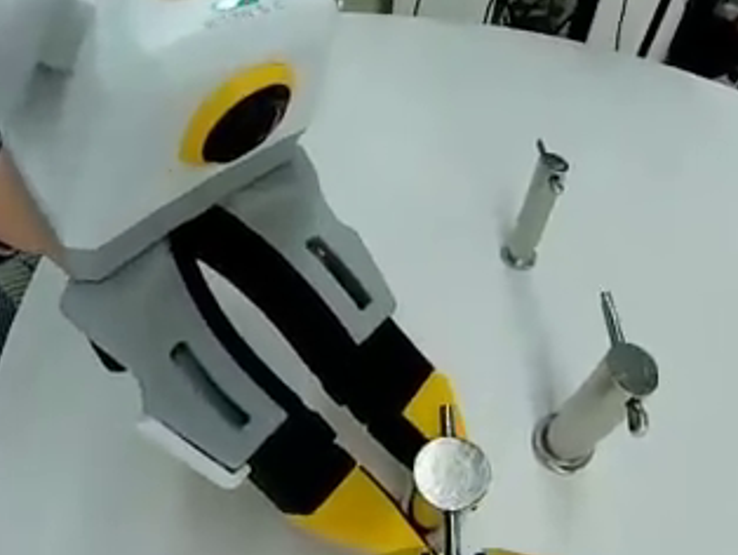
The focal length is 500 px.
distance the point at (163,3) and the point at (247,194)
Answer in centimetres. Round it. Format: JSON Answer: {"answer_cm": 7}
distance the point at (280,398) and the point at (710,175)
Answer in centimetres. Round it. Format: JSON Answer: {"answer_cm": 37}
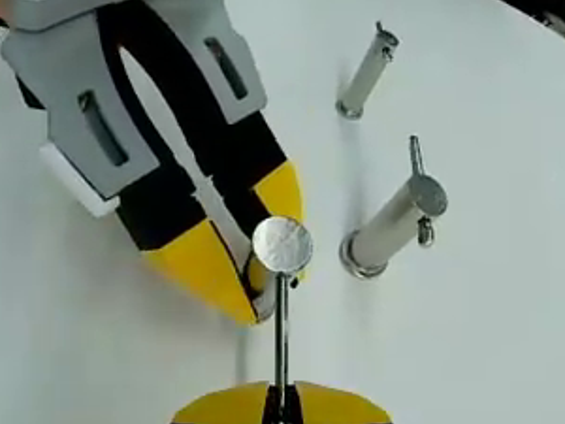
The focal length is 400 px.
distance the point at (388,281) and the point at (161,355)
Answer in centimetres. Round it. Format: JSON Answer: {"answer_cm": 12}
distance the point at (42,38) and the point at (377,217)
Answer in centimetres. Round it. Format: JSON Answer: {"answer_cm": 15}
